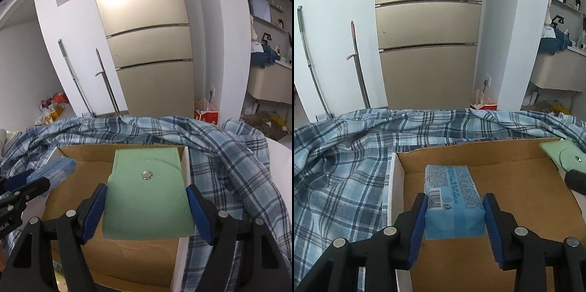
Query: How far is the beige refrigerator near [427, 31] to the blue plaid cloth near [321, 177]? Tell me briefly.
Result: Roughly 813mm in a straight line.
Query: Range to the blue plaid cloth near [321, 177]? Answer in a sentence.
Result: It's roughly 205mm from the lens.
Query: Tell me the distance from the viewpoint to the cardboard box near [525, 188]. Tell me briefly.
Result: Close to 206mm.
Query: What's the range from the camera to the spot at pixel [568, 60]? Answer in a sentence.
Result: I'd estimate 973mm.
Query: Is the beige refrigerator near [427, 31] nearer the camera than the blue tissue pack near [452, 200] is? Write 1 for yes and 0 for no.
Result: 0
